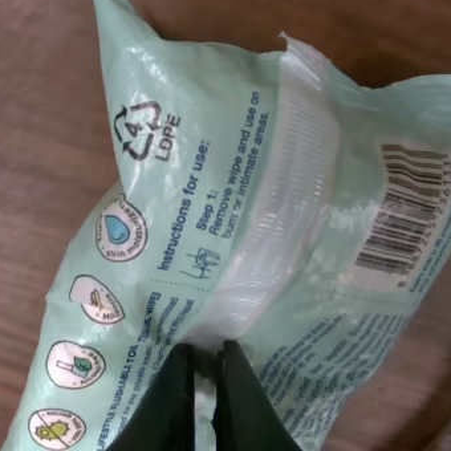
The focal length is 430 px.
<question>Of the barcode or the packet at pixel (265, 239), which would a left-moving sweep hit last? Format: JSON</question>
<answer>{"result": "the packet"}</answer>
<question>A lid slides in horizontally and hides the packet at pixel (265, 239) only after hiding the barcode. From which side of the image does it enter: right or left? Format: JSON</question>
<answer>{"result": "right"}</answer>
